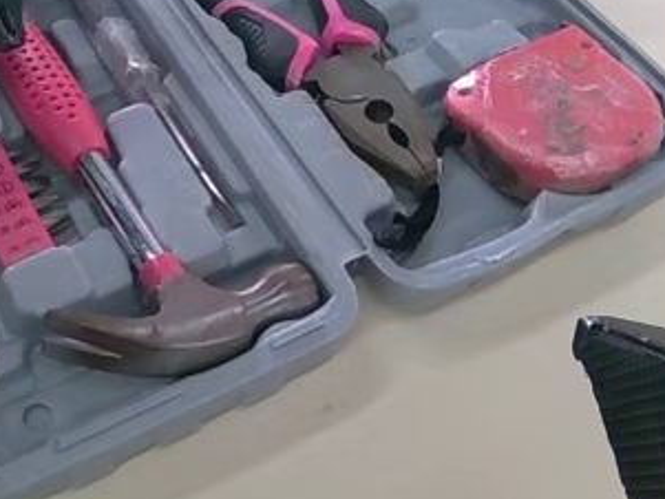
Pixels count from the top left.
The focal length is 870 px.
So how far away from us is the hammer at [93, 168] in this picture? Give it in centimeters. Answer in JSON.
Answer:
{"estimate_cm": 26.3}
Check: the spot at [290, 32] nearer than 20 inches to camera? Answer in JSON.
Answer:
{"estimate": true}
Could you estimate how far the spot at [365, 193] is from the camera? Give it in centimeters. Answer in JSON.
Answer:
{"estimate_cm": 26.6}
